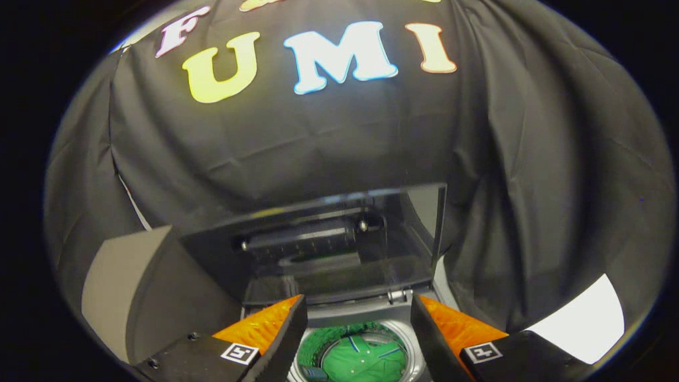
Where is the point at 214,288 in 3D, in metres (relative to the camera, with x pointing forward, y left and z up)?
(0.307, 0.242, -0.196)

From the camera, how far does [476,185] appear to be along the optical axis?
879mm

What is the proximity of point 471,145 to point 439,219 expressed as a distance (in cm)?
73.8

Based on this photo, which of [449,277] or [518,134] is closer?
[518,134]

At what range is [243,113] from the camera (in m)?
0.662

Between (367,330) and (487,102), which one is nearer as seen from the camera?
(367,330)

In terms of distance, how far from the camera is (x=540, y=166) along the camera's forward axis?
1.595 feet

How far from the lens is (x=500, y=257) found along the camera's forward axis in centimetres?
72.3

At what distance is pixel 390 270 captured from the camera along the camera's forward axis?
1.002 ft

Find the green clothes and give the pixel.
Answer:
(364, 366)

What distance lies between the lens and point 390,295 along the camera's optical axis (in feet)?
1.053

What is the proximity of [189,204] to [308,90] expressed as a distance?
70.4 cm

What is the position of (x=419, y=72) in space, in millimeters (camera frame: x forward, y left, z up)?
(634, -275, 518)

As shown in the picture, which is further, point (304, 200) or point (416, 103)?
point (304, 200)

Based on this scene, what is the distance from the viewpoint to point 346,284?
31.6cm

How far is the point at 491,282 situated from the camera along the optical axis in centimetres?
76.7

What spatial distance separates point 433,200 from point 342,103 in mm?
576

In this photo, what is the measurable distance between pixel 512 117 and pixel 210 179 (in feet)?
3.828
